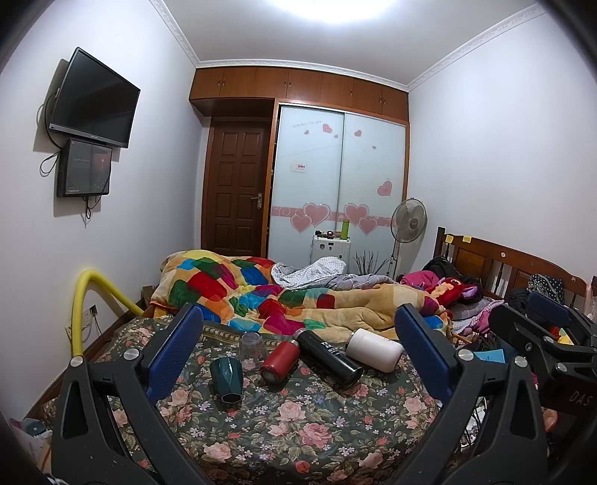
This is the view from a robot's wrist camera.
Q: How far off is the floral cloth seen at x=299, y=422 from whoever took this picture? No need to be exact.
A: Looks like 0.34 meters.
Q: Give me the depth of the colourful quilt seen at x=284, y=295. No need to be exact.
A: It's 1.07 meters away.
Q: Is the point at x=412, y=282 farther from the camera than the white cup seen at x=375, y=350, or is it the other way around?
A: The point at x=412, y=282 is further away.
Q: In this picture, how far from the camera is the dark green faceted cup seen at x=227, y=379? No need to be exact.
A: Approximately 0.38 meters.
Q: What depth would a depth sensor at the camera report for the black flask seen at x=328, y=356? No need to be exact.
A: Estimated at 0.48 meters.
